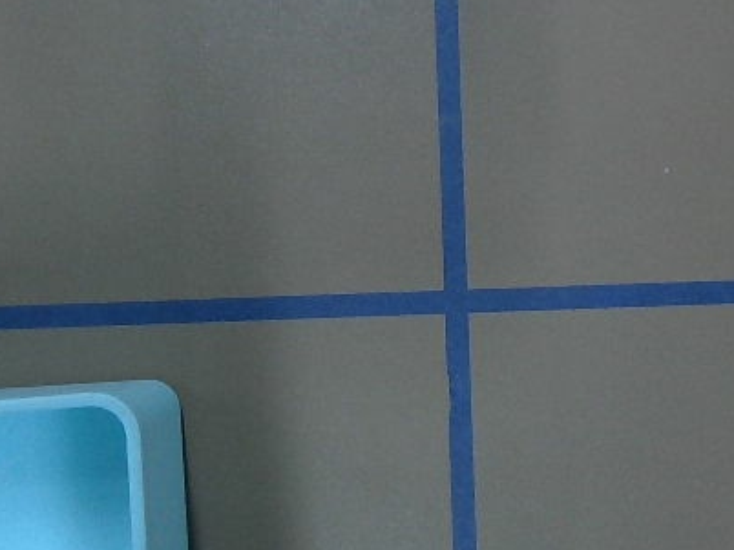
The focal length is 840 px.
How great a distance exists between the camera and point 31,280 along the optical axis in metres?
0.369

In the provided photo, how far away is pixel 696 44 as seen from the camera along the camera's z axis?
37.3 cm

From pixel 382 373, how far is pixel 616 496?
11.5 cm

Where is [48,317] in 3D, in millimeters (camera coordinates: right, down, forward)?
(-141, 18, 369)

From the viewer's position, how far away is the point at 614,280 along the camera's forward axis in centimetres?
37.4

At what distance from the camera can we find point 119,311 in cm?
37.0

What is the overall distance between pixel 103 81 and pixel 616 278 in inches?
9.57

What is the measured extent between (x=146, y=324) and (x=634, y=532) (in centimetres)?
23.1

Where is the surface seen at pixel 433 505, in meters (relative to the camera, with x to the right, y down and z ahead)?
(0.029, 0.100, 0.374)

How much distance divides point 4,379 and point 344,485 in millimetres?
156

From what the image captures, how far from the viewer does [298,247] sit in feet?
1.216

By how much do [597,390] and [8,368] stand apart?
259 mm

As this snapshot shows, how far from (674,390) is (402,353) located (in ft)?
0.393

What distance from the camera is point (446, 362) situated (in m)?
0.373

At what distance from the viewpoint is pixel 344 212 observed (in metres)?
0.371

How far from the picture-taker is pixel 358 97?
37.0 cm

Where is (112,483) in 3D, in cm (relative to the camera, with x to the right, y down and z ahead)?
(-11.0, 9.0, 36.6)

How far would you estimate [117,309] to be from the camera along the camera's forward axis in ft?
1.213
